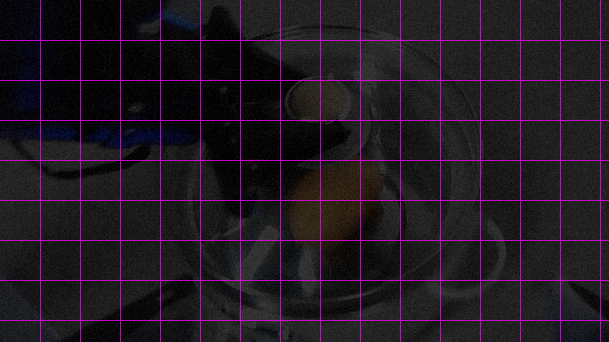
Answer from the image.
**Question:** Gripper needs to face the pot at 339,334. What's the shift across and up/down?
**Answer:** left: 2 cm, then down: 18 cm

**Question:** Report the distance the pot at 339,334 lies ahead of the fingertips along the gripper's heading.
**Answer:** 22 cm

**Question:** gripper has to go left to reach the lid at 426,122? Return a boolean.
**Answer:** false

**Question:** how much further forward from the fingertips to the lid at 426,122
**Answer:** 33 cm

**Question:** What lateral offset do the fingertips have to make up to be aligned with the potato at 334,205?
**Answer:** left: 3 cm

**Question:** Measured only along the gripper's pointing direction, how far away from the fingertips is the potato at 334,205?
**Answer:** 30 cm

